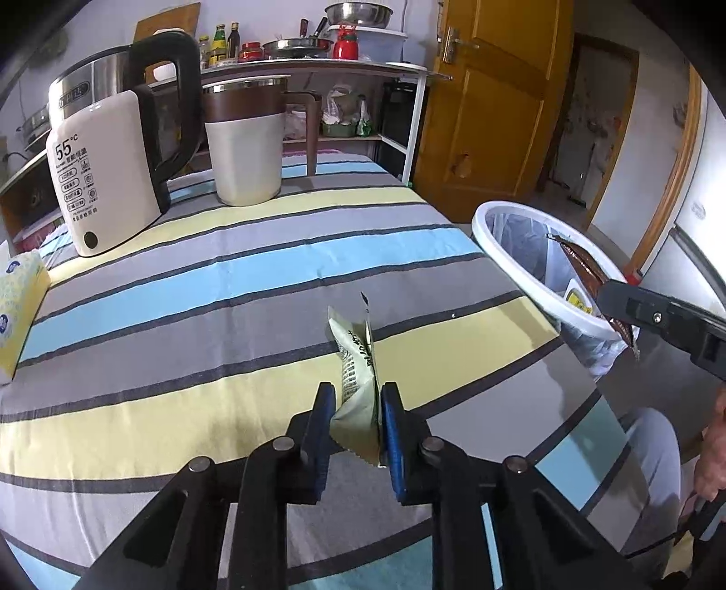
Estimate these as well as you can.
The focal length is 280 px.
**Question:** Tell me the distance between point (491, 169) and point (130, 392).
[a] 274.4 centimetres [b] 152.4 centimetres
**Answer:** [b]

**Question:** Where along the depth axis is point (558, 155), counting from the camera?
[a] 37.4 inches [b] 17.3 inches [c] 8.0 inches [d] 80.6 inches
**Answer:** [d]

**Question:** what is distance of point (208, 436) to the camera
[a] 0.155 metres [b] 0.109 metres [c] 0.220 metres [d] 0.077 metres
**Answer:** [b]

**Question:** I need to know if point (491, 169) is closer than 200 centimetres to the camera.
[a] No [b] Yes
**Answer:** [b]

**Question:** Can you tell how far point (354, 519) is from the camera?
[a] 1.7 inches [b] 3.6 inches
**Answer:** [b]

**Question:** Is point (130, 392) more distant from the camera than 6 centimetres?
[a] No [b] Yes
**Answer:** [b]

